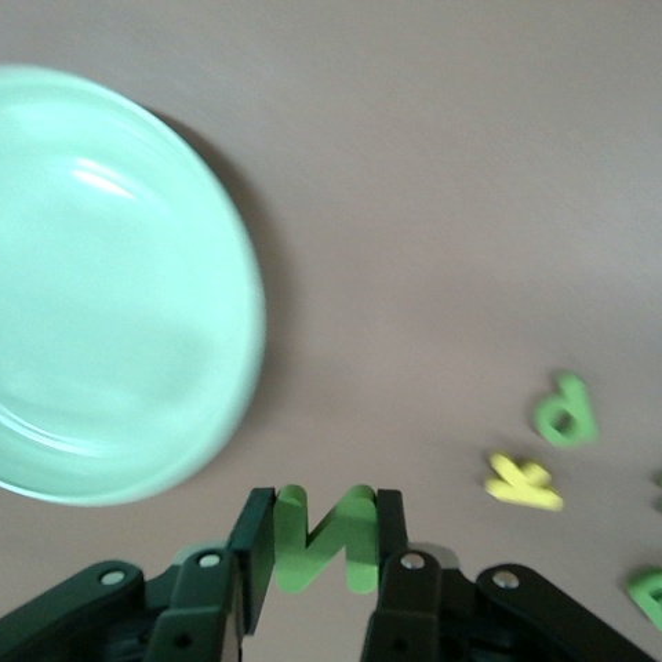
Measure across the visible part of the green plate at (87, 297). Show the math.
Real span: about 19.5 cm
Edge pixels: (88, 80), (88, 504)
Apparent span = 504 - 80 = 424 px
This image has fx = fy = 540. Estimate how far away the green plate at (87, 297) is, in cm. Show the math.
Distance = focal length * real span / apparent span = 540 * 19.5 / 424 = 24.8 cm
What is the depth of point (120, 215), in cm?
25.0
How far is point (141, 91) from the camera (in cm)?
24.4
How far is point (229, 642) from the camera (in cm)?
9.4
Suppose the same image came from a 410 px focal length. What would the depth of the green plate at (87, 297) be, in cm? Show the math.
Distance = focal length * real span / apparent span = 410 * 19.5 / 424 = 18.9 cm
